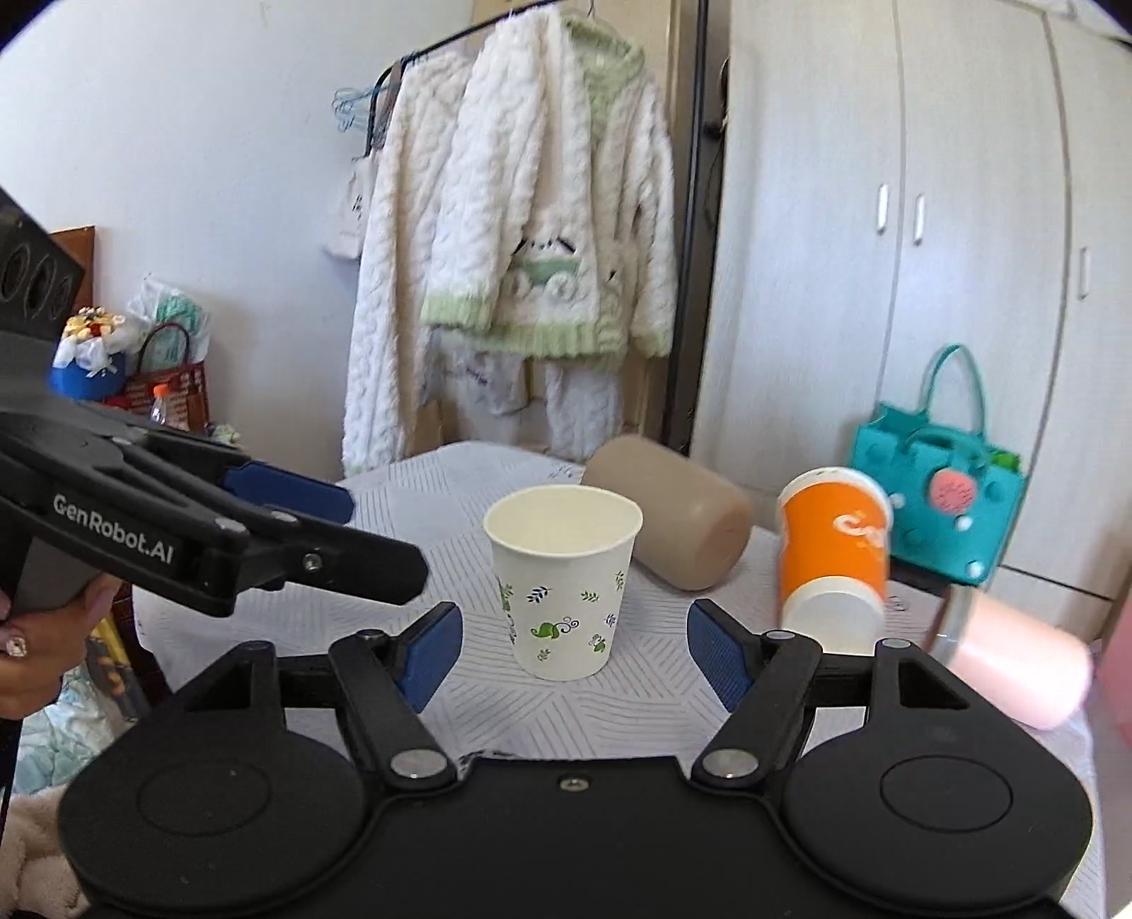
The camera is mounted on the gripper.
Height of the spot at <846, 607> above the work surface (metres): 0.047
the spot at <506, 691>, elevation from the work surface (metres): 0.000
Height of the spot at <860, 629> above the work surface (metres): 0.036
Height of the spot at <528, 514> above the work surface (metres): 0.071
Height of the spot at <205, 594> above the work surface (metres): 0.119
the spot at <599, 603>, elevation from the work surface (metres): 0.050
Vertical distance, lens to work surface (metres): 0.184
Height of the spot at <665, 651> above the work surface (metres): 0.000
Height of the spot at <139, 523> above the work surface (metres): 0.137
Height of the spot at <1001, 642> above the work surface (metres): 0.049
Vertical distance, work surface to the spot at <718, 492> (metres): 0.068
